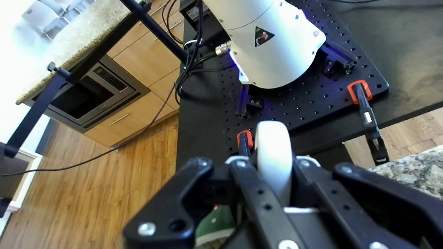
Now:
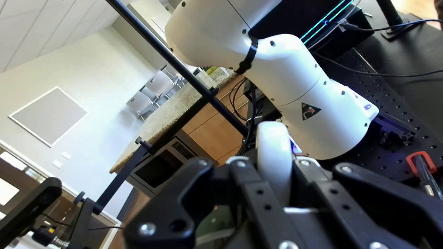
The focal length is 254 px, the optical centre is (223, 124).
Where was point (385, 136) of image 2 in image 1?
[329, 65]
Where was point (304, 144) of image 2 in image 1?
[252, 72]
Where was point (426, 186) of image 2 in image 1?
[365, 114]
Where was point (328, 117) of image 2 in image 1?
[281, 44]
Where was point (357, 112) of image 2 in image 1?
[307, 39]
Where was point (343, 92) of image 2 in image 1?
[297, 16]
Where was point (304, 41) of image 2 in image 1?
out of view
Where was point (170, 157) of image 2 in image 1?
[91, 84]
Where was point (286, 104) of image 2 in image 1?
[238, 27]
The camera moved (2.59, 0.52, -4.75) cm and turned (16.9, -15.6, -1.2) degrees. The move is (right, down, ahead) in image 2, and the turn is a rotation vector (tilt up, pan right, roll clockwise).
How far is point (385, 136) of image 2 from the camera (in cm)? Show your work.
Same point in image 1: (329, 65)
Lens distortion: small
With the camera's turn undone = (329, 65) rotated by (-16.9, 15.6, 1.2) degrees = (420, 141)
Disparity in x = 420 − 385 = 35 px
Pixels from centre = 420 − 223 = 197 px
Depth = (focal length × move right − pixels from centre × move ahead) ÷ disparity = (254 × 2.59 − 197 × (-4.75)) ÷ 35 = (657.86 − (-935.75)) ÷ 35 = 1593.61 ÷ 35 = 45.5 cm
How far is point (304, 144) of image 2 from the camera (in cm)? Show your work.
Same point in image 1: (252, 72)
Lens distortion: small
With the camera's turn undone = (252, 72) rotated by (-16.9, 15.6, 1.2) degrees = (326, 149)
Disparity in x = 326 − 304 = 22 px
Pixels from centre = 326 − 223 = 103 px
Depth = (focal length × move right − pixels from centre × move ahead) ÷ disparity = (254 × 2.59 − 103 × (-4.75)) ÷ 22 = (657.86 − (-489.25)) ÷ 22 = 1147.11 ÷ 22 = 52.1 cm
